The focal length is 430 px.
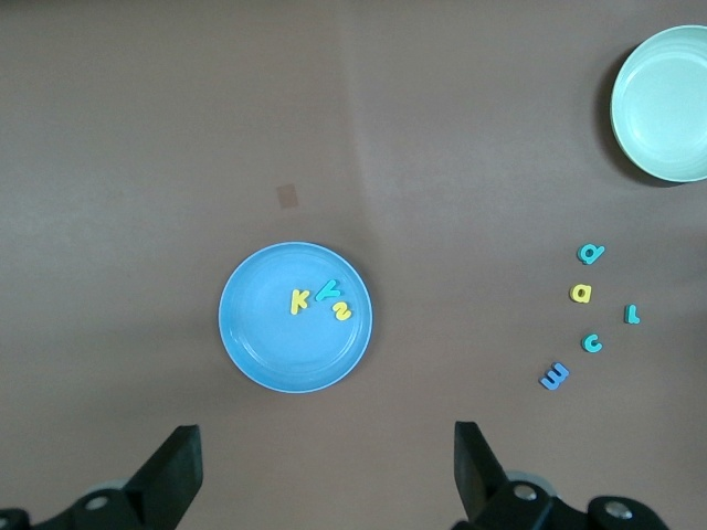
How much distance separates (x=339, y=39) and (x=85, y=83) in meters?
0.332

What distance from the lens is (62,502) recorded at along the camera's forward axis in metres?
0.584

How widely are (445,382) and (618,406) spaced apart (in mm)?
250

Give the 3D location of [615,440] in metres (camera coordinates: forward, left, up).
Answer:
(0.604, -0.368, -0.242)

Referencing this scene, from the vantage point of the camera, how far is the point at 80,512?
100 mm

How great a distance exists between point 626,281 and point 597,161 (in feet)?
0.555

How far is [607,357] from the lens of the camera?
1.949 feet

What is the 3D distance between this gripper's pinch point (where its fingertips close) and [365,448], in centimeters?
46.8

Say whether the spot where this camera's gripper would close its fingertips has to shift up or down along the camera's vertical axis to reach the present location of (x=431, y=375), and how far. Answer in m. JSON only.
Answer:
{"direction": "down", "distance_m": 0.084}

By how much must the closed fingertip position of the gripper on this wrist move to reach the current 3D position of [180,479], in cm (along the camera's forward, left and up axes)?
(-3.2, 4.5, -0.3)

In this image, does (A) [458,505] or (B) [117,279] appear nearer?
(B) [117,279]

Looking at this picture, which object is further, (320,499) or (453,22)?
(320,499)

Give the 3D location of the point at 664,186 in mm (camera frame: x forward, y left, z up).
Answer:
(579, -420, 114)

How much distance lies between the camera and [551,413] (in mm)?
598

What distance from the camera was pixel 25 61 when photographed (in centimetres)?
54.1

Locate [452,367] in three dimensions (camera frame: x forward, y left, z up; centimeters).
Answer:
(58.9, -13.1, -13.4)

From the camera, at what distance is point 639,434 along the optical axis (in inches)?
23.78

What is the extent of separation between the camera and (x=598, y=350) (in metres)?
0.590

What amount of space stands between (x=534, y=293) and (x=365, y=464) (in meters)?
0.333

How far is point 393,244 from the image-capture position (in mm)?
574

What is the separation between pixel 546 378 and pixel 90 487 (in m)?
0.648

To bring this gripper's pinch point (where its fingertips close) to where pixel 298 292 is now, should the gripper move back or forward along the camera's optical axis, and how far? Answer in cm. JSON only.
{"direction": "forward", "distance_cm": 40.0}

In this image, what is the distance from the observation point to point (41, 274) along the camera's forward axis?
0.561 metres

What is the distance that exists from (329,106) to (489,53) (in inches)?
8.75
